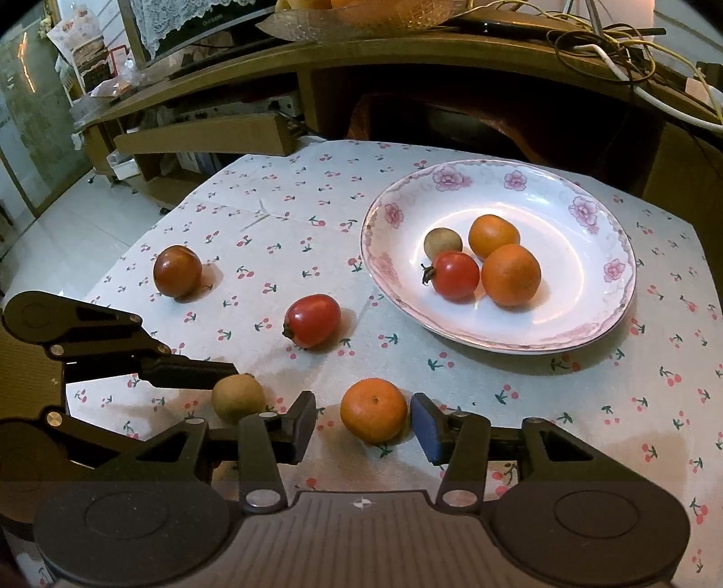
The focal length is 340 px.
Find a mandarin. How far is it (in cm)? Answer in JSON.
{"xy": [373, 409], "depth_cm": 12.9}
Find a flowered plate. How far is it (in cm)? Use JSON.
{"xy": [601, 316], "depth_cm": 12.8}
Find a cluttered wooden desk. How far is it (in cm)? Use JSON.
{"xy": [406, 54], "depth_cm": 21.6}
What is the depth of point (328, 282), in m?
0.202
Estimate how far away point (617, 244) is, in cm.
15.0
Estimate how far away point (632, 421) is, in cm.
11.5
